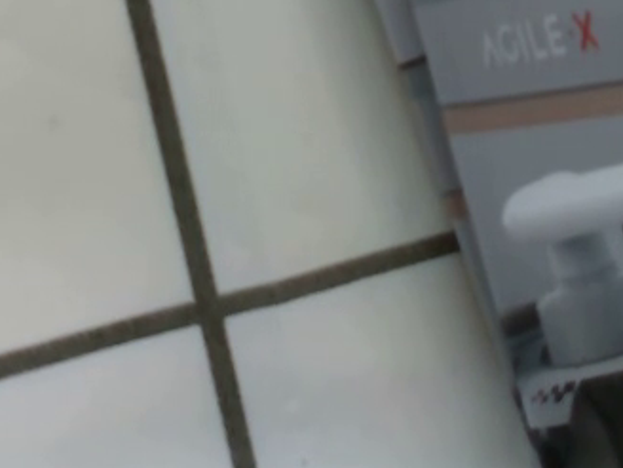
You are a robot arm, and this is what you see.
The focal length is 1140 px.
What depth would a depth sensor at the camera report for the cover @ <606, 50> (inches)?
6.3
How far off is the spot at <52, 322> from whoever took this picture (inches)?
6.0
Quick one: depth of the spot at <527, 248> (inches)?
6.5
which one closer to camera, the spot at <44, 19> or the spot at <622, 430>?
spot at <622, 430>
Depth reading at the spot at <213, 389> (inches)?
6.4
